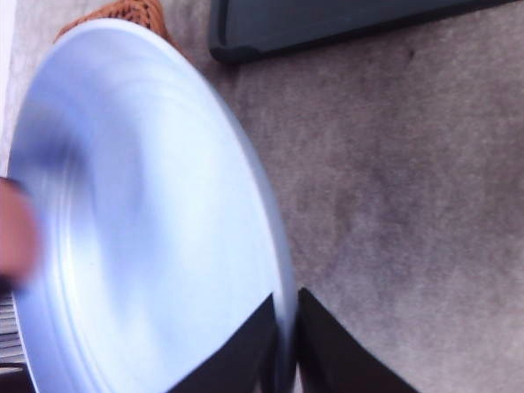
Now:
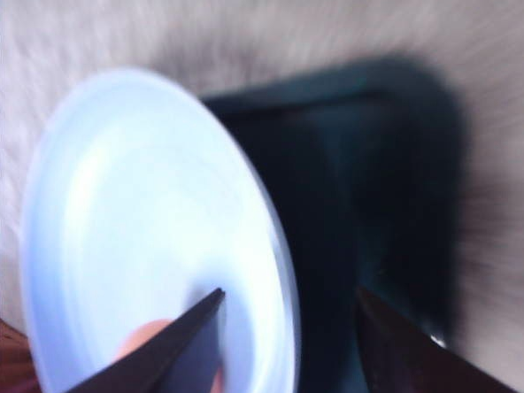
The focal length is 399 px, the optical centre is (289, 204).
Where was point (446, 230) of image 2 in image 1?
out of view
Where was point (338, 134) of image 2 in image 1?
out of view
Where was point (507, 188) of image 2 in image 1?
out of view
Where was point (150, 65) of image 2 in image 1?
out of view
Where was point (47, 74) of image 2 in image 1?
out of view
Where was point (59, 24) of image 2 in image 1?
out of view
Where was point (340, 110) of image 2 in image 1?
out of view
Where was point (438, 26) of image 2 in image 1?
out of view
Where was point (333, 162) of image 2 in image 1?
out of view
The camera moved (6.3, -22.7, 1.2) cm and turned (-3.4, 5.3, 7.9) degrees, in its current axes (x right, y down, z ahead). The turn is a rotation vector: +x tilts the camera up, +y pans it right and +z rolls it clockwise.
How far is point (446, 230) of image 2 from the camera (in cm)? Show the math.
Same point in image 1: out of view, so can't triangulate
Depth by eye: about 11.8 cm
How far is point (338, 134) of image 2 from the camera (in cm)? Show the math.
Same point in image 1: out of view, so can't triangulate
Depth by eye: about 13.6 cm
